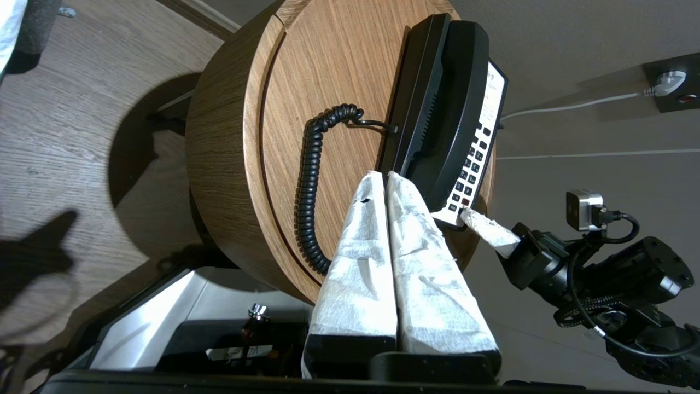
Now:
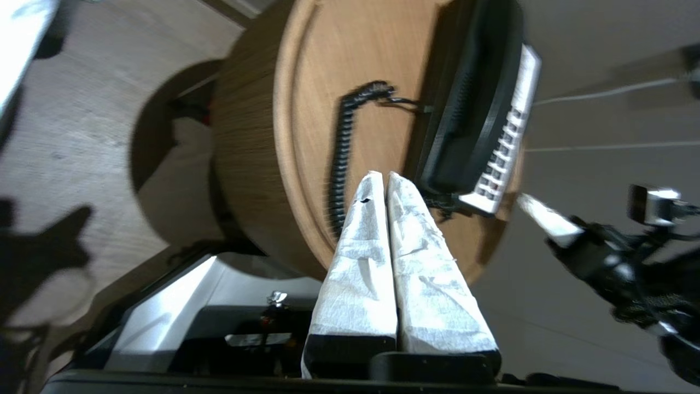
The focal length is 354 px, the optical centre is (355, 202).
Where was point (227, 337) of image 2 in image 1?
[208, 351]
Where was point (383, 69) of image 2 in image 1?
[352, 91]
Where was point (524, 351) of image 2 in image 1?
[505, 356]
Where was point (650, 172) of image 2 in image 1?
[621, 181]
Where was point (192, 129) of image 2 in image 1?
[172, 142]
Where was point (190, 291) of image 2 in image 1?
[169, 306]
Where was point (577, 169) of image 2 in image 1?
[553, 177]
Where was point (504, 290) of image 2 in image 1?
[485, 296]
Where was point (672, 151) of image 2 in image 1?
[641, 161]
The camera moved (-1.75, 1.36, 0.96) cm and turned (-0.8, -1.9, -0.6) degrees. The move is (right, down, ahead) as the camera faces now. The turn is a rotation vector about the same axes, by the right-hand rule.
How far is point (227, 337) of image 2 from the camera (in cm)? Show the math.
In image 1: (208, 351)
Lens distortion: small
Without the rotation = (208, 351) rotated by (0.8, 1.9, 0.6) degrees = (221, 342)
Disparity in x = 221 - 227 = -6 px, too small to triangulate
Estimated depth ≈ 65.8 cm
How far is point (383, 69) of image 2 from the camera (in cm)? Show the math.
In image 1: (352, 91)
Lens distortion: small
Without the rotation = (352, 91) rotated by (0.8, 1.9, 0.6) degrees = (365, 86)
Disparity in x = 365 - 383 = -18 px
Pixels from centre = 365 - 355 = 10 px
Depth = (focal length * move right - pixels from centre * move ahead) / disparity = (354 * (-1.75) - 10 * 0.96) / (-18) = (-619.5 - 9.6) / (-18) = -629.1 / (-18) = 35.0 cm
